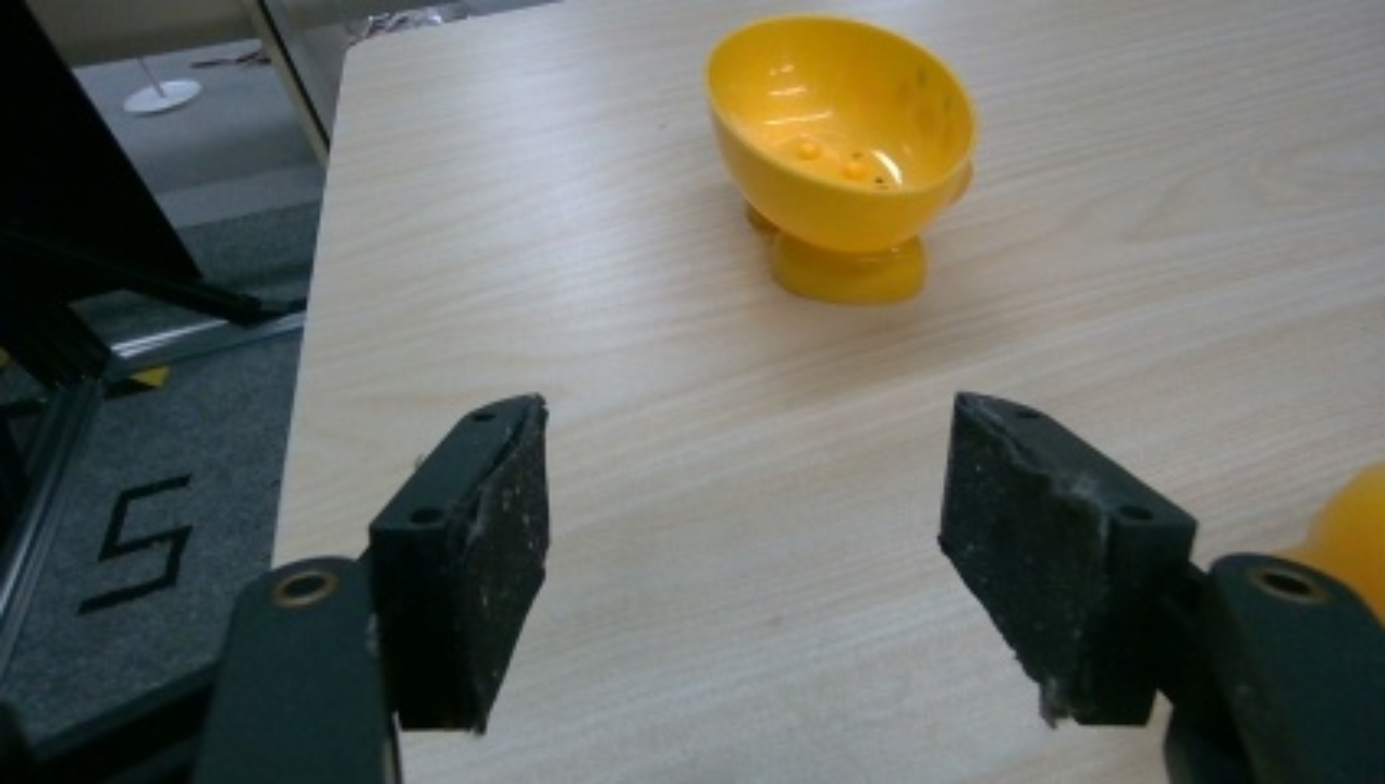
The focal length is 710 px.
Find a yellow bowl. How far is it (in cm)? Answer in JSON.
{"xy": [844, 138], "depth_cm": 24.8}
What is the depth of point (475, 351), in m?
0.227
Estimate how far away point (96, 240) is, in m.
0.955
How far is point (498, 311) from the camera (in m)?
0.240
